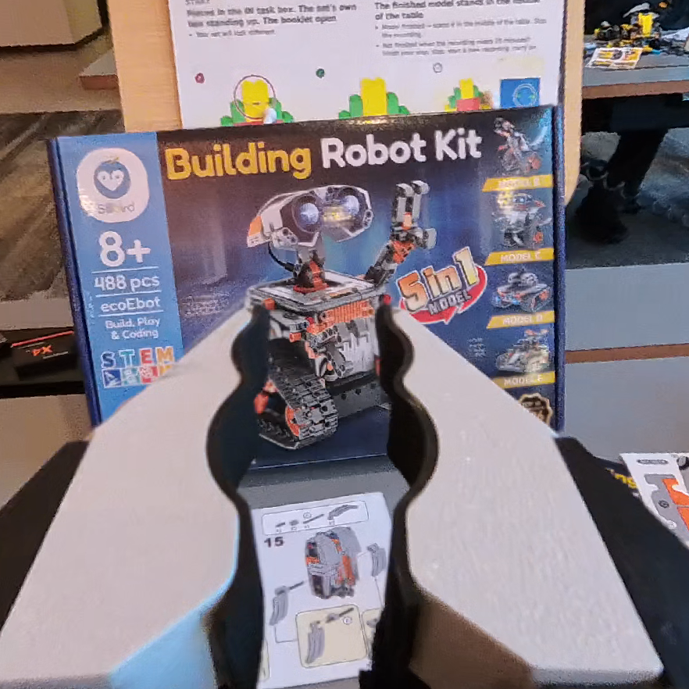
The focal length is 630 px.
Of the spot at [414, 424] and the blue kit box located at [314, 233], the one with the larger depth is the blue kit box located at [314, 233].
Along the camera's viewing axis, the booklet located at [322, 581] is 374 mm out.
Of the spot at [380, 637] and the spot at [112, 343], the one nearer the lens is the spot at [380, 637].
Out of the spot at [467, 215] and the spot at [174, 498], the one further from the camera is the spot at [467, 215].
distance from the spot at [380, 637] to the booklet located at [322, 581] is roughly 50 mm
